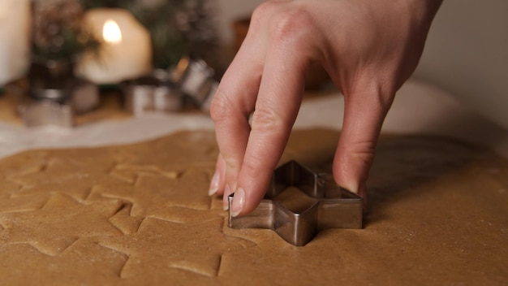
which of the lit candle @ 116,48 and the metal cookie cutter @ 303,211 does the camera see from farther away
The lit candle

Pixel 354,161 is how far from the camera? No need to be exact. Don't use digits.
Five hundred twenty-four millimetres

I'd like the distance from the camera to pixel 467,136. No need to be exact. Don't use digits.
Six hundred eighty millimetres

Depth to pixel 434,106, please. No need to be exact. Don't use digits.
Seven hundred forty-three millimetres

Please tell me the depth of pixel 27,71 as seen from the camera. No need to be exact. Don't use digits.
Seven hundred fifty-four millimetres

Please compute the straight-line distance between the metal cookie cutter @ 303,211 and the lit candle @ 116,48. No need to be exact. Don't use digits.
Three hundred four millimetres

Estimate the true distance between pixel 27,71 and pixel 354,161. No need to be exact. Don't use digits.
Three hundred forty-two millimetres

